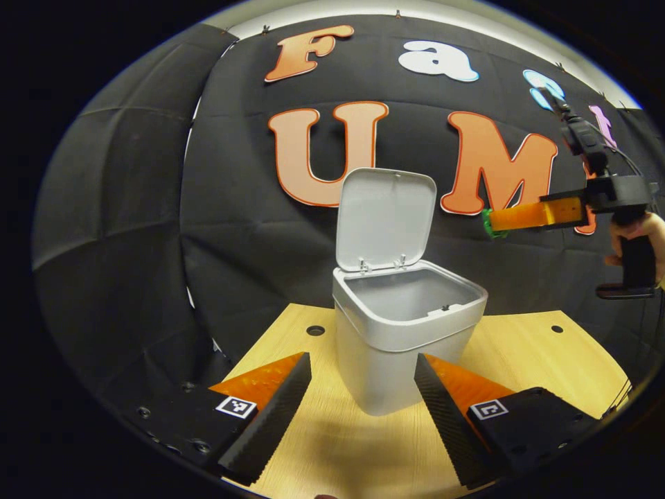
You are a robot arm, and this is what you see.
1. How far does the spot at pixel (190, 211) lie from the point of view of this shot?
64.7 cm.
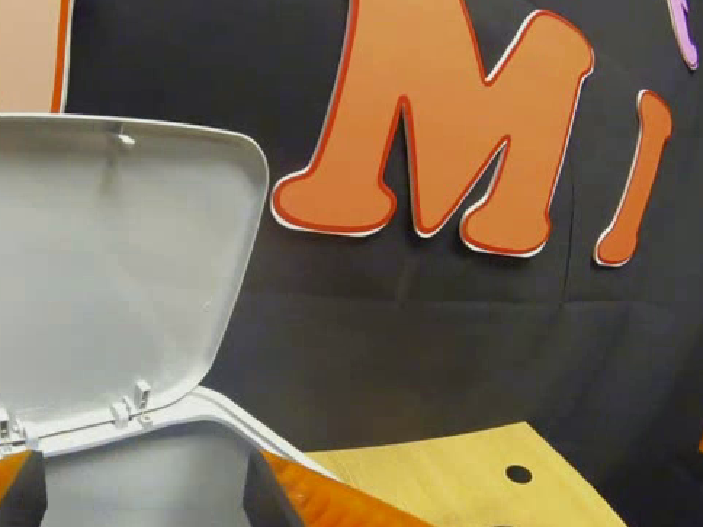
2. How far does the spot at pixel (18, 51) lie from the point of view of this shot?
21.8 cm.
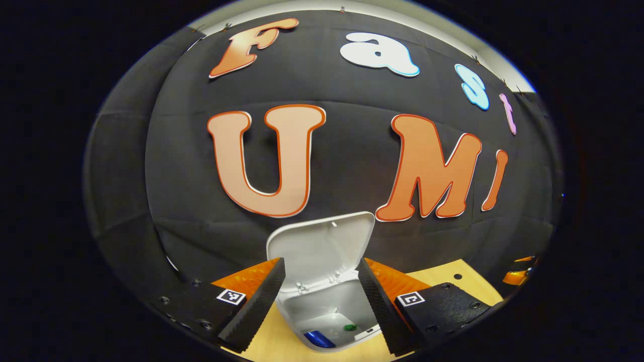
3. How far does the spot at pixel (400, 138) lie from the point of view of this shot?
32.6 cm.
